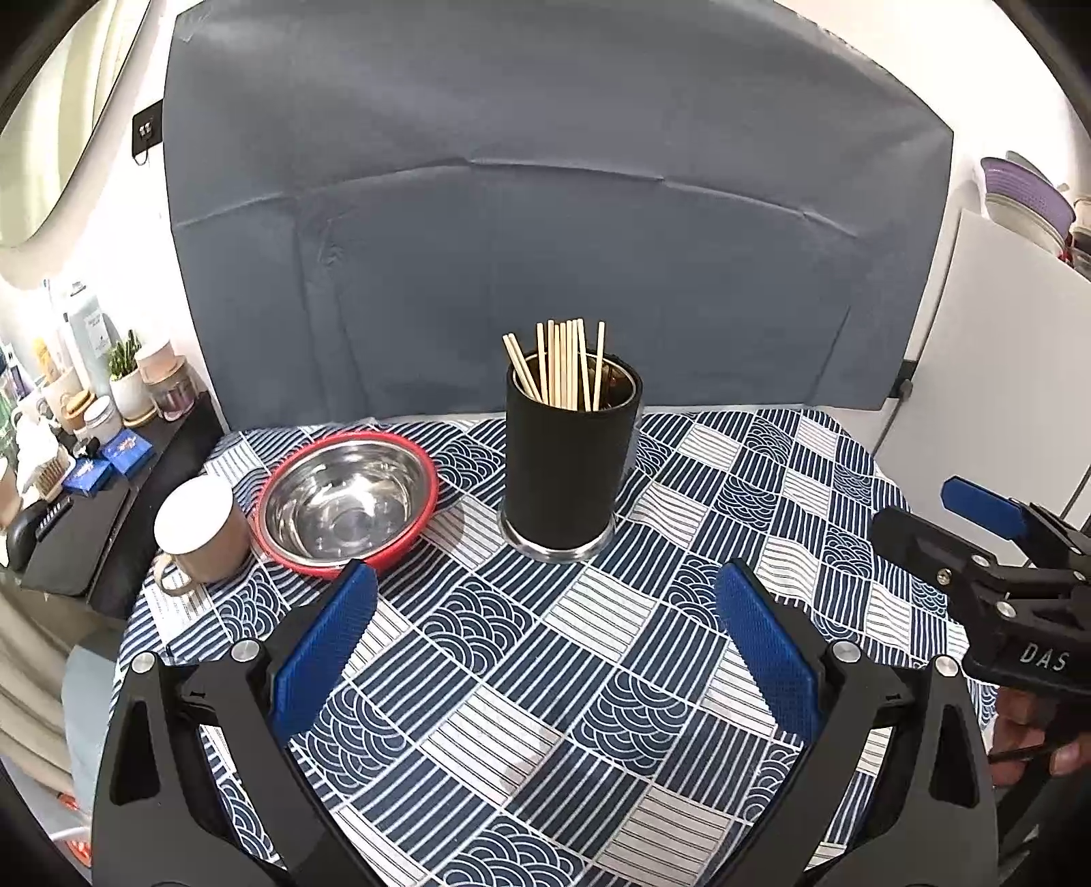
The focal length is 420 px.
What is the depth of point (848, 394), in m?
0.62
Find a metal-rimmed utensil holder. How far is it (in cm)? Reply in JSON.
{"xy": [566, 457], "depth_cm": 31.5}
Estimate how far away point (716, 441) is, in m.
0.54
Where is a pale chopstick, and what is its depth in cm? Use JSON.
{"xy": [596, 358], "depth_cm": 36.2}
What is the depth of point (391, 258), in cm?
40.2
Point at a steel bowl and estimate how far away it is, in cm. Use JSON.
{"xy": [358, 494], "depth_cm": 39.8}
